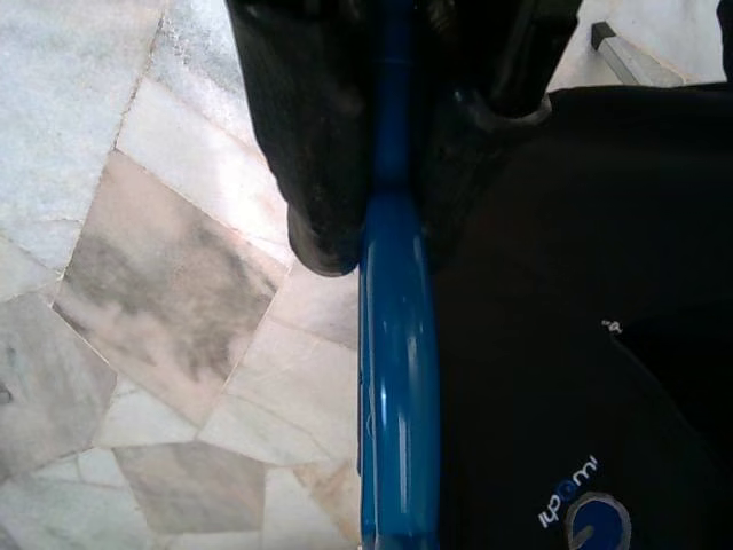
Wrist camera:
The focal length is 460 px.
Is the spot at pixel (148, 472) in excess of 1400 mm from the lens?
Answer:
Nope
Tell me how far into the scene the spot at pixel (119, 189) sits, measured from the camera.
Answer:
654 mm
Can you tell how far the spot at pixel (44, 262) is from the camera?
Answer:
680 mm
So how far away from us is the spot at pixel (418, 330) in this picture?
Answer:
64 mm
What's the camera's distance to the spot at pixel (213, 509)?
Answer:
918 mm
